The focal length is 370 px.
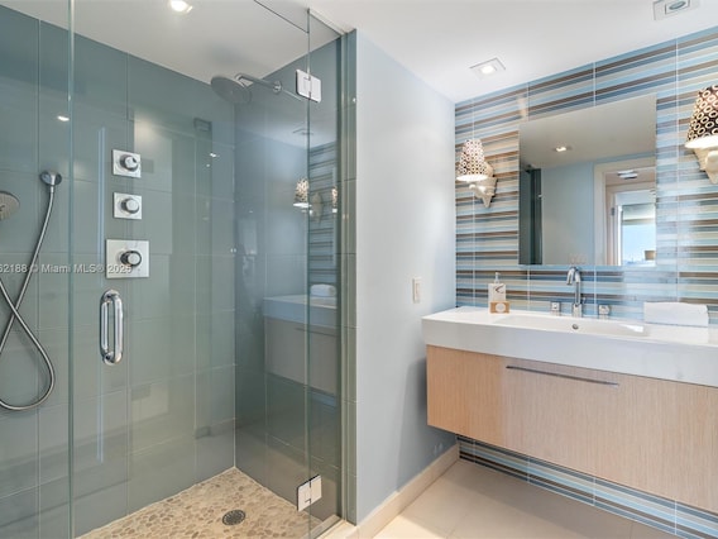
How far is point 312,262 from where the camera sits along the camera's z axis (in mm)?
1734

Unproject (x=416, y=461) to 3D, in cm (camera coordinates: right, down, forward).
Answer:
(32, 105, 204)

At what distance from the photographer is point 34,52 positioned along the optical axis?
1.42 m

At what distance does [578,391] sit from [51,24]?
7.91 feet

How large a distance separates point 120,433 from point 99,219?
0.93 m

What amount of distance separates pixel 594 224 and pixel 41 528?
2.78m

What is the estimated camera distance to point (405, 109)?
1.96m

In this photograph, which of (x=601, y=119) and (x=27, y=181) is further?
(x=601, y=119)

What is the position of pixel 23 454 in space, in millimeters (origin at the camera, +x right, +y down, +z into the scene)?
(-1290, 714, 1495)

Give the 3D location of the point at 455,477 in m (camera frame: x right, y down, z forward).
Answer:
(0.57, 1.23, 2.18)

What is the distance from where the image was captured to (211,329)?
1.92 m

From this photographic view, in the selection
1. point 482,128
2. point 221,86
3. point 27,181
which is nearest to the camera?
point 27,181

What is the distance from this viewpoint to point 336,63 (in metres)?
1.72

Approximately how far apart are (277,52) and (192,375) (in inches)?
61.7

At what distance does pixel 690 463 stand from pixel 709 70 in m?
1.66

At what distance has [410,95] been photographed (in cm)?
200

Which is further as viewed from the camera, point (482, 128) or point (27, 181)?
point (482, 128)

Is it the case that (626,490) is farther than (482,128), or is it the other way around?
(482,128)

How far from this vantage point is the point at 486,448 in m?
2.27

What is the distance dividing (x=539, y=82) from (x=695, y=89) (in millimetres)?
710

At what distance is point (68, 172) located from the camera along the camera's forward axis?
1.47 m

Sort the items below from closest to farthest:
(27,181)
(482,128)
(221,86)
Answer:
(27,181)
(221,86)
(482,128)

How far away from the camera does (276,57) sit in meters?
1.63
